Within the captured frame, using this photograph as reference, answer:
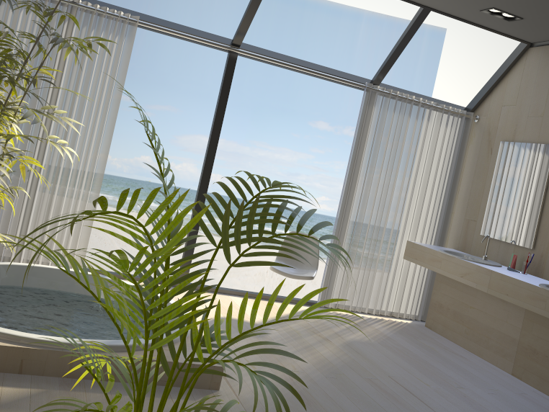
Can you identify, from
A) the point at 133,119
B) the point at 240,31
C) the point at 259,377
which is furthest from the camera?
the point at 133,119

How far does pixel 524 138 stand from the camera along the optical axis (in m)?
5.50

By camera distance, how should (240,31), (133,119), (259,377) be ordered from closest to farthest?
1. (259,377)
2. (240,31)
3. (133,119)

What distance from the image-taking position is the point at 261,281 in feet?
53.4

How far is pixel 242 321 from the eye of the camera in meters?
1.69

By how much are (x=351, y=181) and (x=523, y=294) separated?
1.87m

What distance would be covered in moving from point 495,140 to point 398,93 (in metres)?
1.00

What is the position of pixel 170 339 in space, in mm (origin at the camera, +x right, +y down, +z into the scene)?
(-255, 326, 1596)

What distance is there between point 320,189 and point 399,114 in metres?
10.4

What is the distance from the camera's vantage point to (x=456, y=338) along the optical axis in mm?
5704

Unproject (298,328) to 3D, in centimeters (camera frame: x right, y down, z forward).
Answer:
(19, 94, 500)

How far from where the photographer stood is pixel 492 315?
210 inches

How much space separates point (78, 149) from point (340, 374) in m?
2.61

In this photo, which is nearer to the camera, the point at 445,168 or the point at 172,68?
the point at 445,168

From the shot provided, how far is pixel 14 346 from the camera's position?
300 centimetres

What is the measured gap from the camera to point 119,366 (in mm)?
1736

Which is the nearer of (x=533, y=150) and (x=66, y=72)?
(x=66, y=72)

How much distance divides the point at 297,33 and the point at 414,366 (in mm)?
12429

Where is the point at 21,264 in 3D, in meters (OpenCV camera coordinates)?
(-1.72, 0.39, 4.40)

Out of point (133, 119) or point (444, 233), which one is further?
point (133, 119)

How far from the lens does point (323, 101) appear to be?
16016 mm

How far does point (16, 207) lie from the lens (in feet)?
16.0

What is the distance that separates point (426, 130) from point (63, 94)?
10.6 feet
